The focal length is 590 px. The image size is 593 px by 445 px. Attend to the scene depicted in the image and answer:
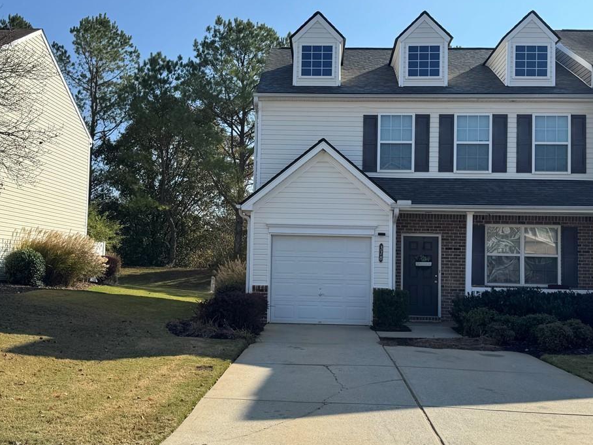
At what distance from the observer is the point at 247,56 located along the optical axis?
34.6 meters

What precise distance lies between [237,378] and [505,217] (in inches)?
395

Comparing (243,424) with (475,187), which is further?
(475,187)

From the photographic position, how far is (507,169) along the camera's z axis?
1644 centimetres

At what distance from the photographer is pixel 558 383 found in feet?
28.5

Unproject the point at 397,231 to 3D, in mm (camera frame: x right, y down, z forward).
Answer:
(2713, 246, 15822)

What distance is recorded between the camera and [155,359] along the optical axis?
362 inches

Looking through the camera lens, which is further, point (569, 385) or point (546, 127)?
point (546, 127)

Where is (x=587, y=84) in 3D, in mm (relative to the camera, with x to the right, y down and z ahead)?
(8243, -3904, 16672)

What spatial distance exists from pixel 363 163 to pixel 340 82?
2.65 meters

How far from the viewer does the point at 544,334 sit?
37.5 ft

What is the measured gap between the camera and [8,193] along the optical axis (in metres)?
17.9

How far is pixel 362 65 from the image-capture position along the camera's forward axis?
18839 mm

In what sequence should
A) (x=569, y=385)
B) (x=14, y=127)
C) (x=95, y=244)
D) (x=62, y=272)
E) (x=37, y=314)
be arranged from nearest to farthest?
1. (x=569, y=385)
2. (x=37, y=314)
3. (x=14, y=127)
4. (x=62, y=272)
5. (x=95, y=244)

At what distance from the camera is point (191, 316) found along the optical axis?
13.8 metres

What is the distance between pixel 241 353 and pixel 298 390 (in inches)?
105

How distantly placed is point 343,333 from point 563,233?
6.96m

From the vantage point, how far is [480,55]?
19497 mm

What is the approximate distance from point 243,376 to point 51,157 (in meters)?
15.4

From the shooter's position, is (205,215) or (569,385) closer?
(569,385)

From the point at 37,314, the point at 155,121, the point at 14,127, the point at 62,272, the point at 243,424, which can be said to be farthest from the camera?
the point at 155,121

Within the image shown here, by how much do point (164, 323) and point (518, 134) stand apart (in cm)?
1080

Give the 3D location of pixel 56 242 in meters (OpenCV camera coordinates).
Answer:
(-7.34, 0.60, 17.98)
